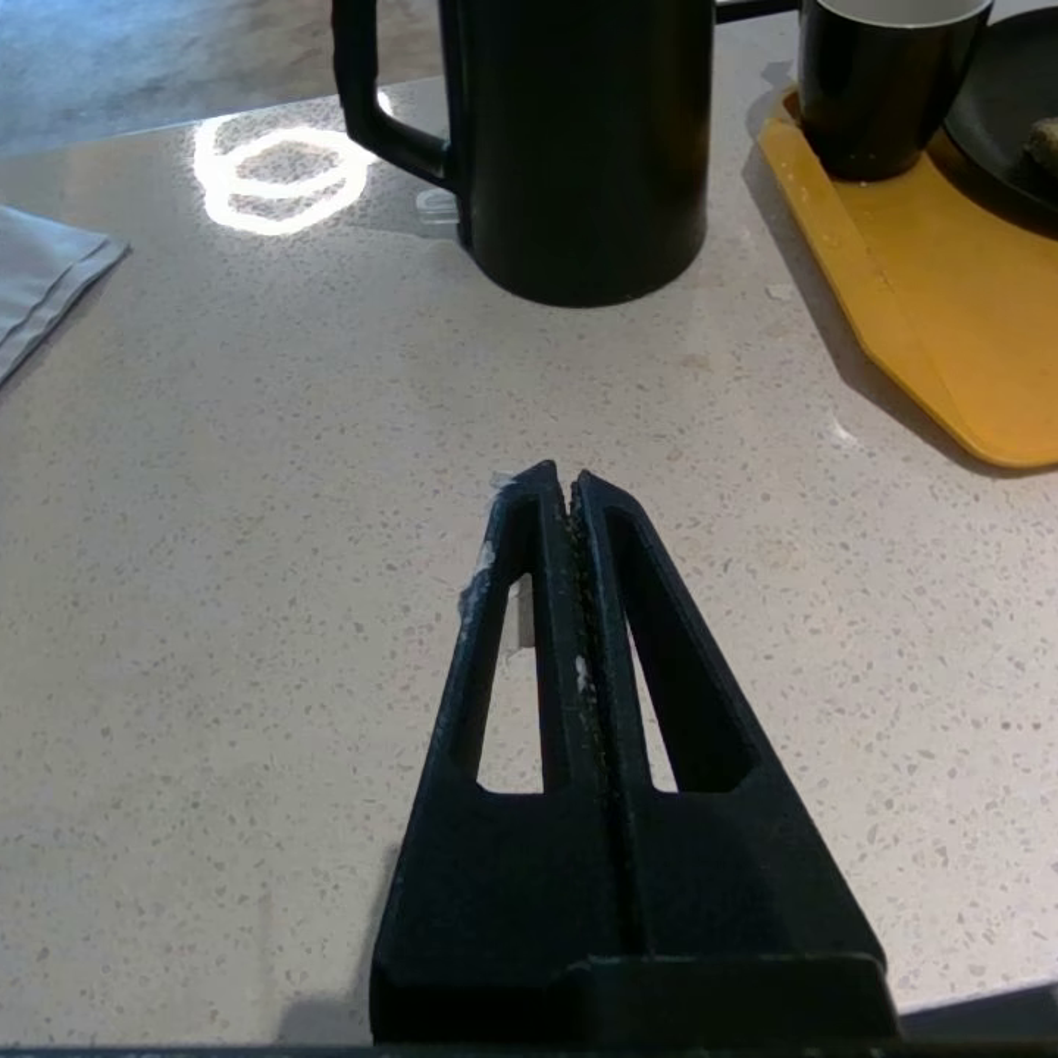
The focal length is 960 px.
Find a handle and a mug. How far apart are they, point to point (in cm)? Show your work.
Handle: at (388, 137), depth ≈ 50.7 cm
Mug: at (883, 46), depth ≈ 47.0 cm
Offset across the image ≈ 25.0 cm
Depth offset = 50.7 - 47.0 = 3.7 cm
Distance = √(offset across the image² + depth offset²) = √(25.0² + 3.7²) = 25.3 cm
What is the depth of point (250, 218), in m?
0.60
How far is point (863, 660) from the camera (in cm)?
38.8
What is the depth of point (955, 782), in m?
0.36
